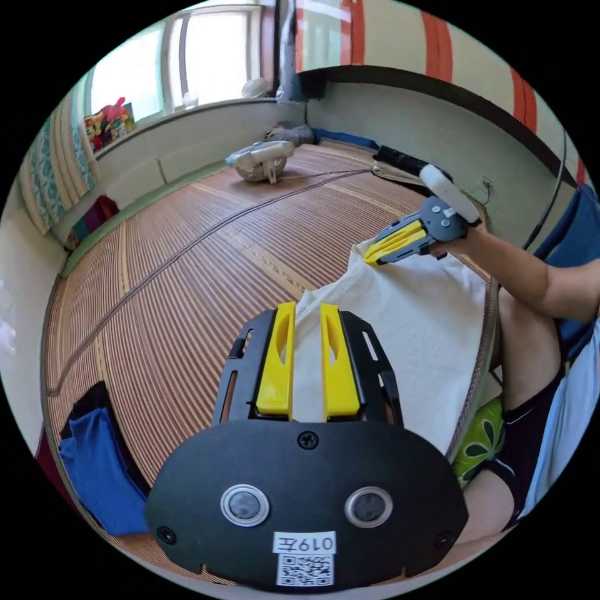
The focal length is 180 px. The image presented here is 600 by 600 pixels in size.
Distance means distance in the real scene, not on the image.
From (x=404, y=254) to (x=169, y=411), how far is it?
34.00 inches

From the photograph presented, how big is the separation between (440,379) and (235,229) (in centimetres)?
100.7

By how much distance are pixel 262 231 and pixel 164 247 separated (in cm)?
56.5

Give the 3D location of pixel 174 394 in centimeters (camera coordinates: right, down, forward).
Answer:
(-37.4, 25.6, 38.7)

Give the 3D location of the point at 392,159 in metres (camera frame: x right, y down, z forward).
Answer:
(0.708, -1.167, 1.010)

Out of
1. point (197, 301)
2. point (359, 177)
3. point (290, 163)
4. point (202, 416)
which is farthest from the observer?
point (290, 163)

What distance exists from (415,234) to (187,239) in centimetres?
101.0

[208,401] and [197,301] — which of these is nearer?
[208,401]

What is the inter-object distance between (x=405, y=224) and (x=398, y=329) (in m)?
0.358

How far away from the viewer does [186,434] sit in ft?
1.083

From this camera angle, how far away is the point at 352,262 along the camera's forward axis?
0.612 m

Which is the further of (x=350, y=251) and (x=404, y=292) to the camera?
(x=350, y=251)

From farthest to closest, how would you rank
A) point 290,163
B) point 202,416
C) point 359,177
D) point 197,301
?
point 290,163 → point 359,177 → point 197,301 → point 202,416

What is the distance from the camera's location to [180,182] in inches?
55.61

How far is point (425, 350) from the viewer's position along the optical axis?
0.458m

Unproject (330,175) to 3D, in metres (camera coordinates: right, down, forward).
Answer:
(0.213, -1.043, 1.184)

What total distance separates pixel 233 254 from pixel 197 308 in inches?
10.28

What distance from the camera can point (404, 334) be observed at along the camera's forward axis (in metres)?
0.483

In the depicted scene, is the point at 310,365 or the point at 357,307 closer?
the point at 310,365

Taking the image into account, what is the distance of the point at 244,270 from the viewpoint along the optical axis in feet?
2.000

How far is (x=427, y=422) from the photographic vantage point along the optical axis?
13.67 inches

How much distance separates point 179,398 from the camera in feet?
1.251

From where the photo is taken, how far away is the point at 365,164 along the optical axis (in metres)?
1.443
